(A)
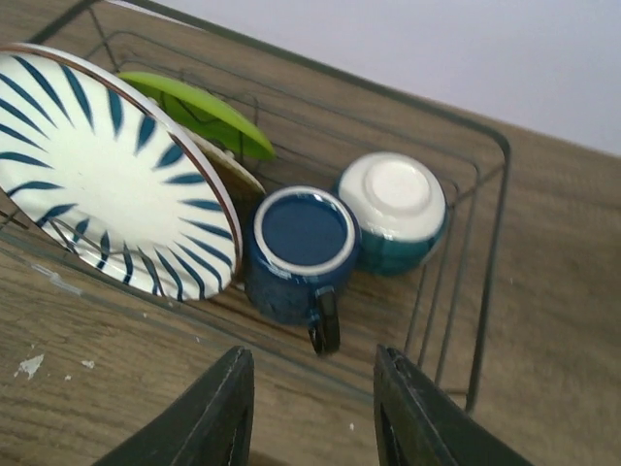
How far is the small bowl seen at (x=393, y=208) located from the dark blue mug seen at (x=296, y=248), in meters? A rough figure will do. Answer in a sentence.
My estimate is 0.10m.

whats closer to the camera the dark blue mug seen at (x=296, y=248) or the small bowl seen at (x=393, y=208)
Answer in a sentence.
The dark blue mug is the nearer one.

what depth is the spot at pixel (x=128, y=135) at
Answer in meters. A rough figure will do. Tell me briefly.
Approximately 0.22m.

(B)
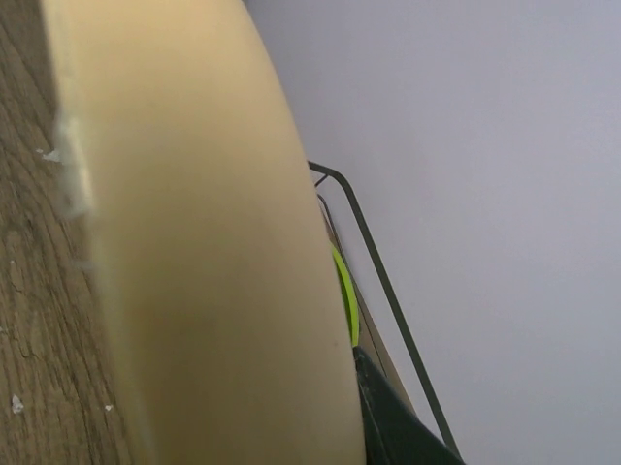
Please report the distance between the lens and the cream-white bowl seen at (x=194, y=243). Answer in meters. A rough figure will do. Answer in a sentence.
Its depth is about 0.06m.

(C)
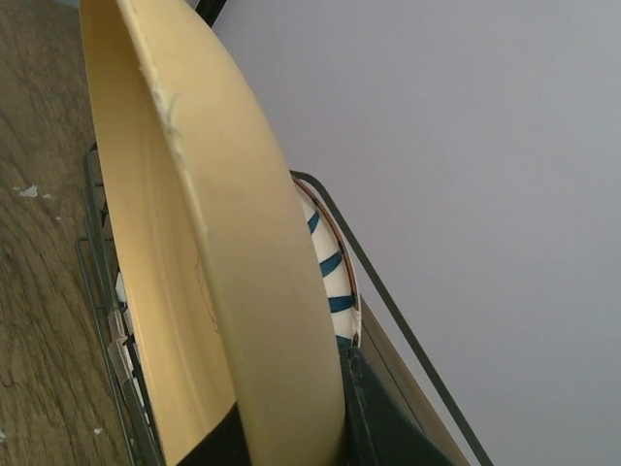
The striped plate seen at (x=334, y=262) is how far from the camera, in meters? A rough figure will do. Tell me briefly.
Approximately 0.22m.

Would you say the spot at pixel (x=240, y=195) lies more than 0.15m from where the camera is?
No.

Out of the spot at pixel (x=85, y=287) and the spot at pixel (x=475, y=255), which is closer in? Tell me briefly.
The spot at pixel (x=85, y=287), I think.

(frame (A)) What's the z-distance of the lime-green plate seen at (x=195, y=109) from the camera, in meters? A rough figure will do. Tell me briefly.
0.31m, roughly.

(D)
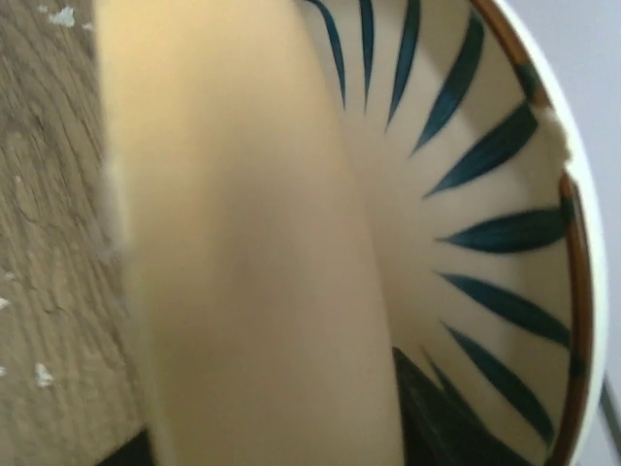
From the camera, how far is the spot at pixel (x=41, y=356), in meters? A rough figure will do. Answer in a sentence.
The camera is 0.17m from the spot at pixel (x=41, y=356).

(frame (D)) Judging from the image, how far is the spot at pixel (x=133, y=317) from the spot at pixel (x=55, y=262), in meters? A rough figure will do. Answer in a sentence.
They're about 0.05m apart.

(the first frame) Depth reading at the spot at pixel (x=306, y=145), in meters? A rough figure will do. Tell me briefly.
Around 0.44m.

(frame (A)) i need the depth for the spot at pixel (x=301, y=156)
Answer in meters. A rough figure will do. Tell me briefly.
Roughly 0.43m from the viewpoint.

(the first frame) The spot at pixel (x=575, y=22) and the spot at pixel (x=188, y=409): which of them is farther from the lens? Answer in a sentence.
It would be the spot at pixel (x=575, y=22).

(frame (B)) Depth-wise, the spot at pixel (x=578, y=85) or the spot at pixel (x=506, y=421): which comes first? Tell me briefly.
Looks like the spot at pixel (x=578, y=85).

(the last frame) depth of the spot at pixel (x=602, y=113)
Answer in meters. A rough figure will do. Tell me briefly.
Around 0.33m.

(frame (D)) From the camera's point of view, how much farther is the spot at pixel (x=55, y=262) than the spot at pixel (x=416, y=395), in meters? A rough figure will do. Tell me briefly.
Close to 0.12m.

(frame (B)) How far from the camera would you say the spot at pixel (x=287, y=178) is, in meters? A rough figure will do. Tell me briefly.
Maybe 0.07m.

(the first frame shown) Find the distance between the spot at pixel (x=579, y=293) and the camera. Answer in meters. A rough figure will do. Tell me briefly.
Looks like 0.39m.

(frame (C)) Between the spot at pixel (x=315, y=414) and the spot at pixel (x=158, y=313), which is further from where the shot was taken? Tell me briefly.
The spot at pixel (x=158, y=313).

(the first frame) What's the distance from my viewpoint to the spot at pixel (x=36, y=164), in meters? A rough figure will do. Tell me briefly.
Looks like 0.27m.

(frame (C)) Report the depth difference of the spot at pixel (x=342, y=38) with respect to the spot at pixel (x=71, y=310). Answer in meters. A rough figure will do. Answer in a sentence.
That's about 0.25m.

